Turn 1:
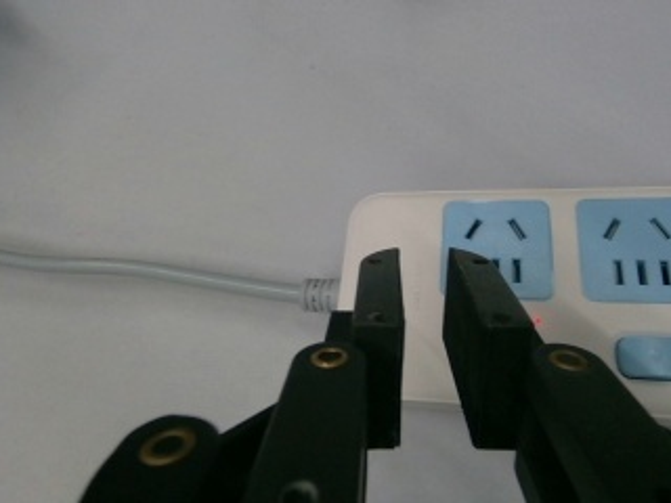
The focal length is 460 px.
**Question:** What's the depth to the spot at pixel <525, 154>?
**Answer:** approx. 7.0 in

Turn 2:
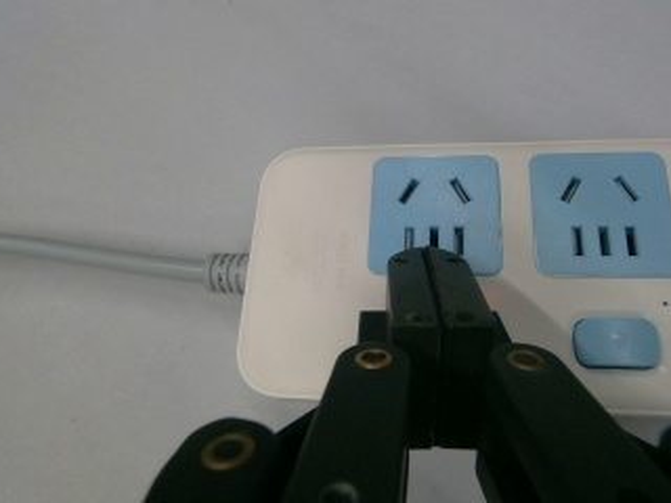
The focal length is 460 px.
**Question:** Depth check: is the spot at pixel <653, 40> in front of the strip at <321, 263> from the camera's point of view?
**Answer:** nope

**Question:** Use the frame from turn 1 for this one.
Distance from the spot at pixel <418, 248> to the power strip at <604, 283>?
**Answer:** approx. 2.2 in

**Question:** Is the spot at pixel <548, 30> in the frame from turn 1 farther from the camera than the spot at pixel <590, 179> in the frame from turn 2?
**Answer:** yep

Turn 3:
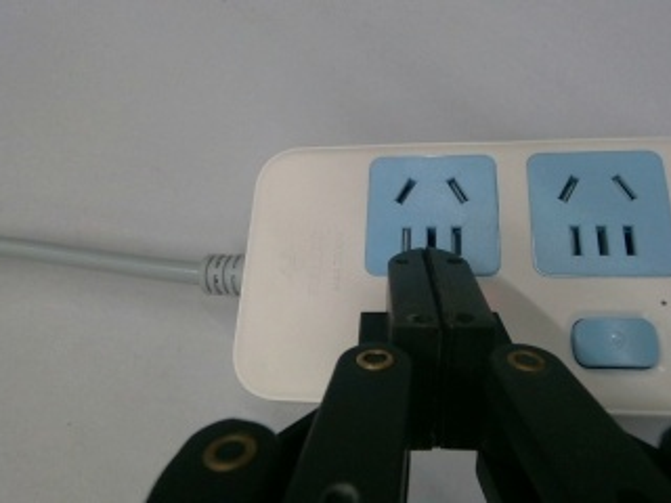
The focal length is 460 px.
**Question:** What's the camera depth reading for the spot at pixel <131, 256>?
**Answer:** approx. 6.0 in

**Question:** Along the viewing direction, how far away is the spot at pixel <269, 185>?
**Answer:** approx. 5.0 in

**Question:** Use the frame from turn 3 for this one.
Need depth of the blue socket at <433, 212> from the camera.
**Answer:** approx. 4.5 in

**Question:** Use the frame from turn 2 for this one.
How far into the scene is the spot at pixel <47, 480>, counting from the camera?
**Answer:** approx. 5.8 in

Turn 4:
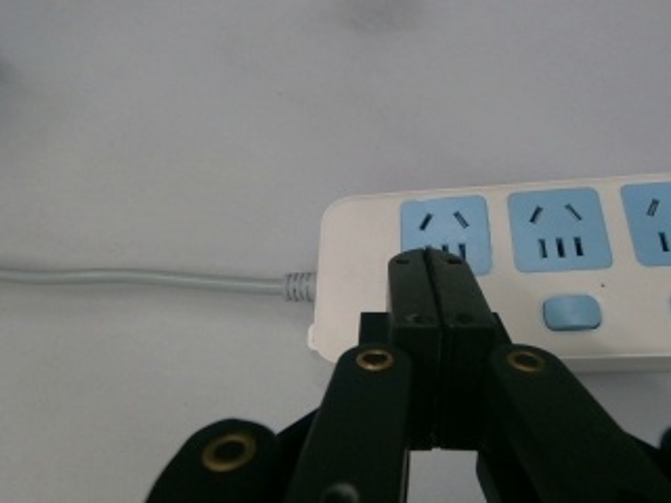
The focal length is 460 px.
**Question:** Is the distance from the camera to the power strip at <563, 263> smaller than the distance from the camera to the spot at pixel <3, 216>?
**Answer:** yep

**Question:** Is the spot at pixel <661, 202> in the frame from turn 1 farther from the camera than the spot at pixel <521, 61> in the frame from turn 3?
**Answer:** nope

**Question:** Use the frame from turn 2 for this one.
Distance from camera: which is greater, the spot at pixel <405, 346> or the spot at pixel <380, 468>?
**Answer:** the spot at pixel <405, 346>

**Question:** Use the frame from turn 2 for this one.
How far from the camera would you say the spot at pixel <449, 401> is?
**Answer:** approx. 2.9 in

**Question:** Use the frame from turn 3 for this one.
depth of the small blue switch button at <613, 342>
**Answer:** approx. 3.8 in

